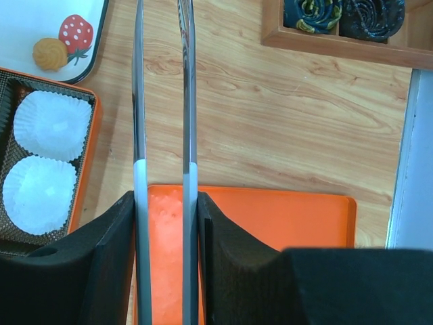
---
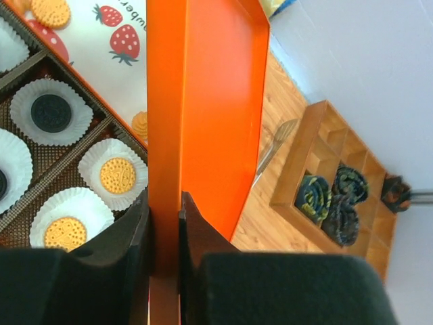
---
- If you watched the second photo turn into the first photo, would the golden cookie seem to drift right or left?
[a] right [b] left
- b
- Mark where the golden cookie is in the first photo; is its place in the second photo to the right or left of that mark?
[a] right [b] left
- a
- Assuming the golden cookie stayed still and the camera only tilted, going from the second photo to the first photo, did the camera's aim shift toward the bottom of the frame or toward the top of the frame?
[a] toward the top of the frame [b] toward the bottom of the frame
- b
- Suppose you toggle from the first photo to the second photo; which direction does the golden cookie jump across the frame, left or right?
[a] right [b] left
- a
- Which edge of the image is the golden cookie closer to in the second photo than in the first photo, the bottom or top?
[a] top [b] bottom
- b
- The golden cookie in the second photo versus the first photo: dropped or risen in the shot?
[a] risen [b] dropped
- b
